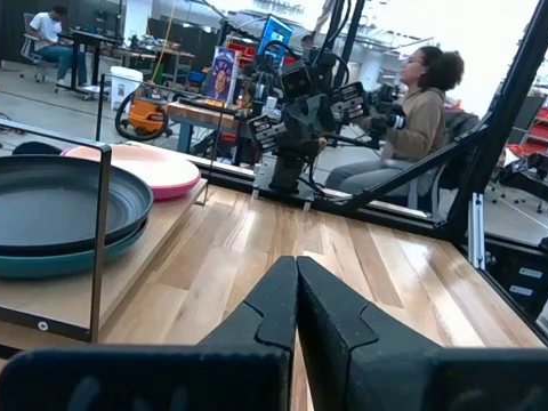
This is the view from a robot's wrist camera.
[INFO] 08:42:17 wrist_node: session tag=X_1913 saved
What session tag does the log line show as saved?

The session tag saved is X_1913.

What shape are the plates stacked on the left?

The plates are round.

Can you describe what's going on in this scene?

A gripper reaches over a wooden tabletop in a busy workshop, with stacked plates on a small shelf to the left and a black robot arm at the far side. One person sits just beyond the table on the right, and another sits at a desk in the far left background.

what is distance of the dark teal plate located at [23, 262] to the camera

Depth: 264 mm.

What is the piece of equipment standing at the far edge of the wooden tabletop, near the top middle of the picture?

It looks like a black robot arm with cables running along it.

